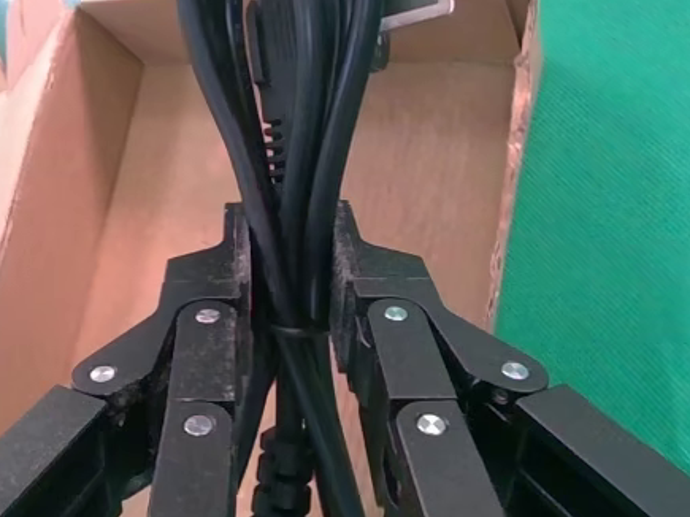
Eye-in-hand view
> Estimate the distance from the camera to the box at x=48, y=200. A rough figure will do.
269 mm.
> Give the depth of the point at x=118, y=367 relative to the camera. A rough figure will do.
107 mm.
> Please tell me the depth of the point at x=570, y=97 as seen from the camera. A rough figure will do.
245 mm.
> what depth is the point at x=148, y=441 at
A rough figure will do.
110 mm.
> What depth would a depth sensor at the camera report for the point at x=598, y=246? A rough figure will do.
234 mm.
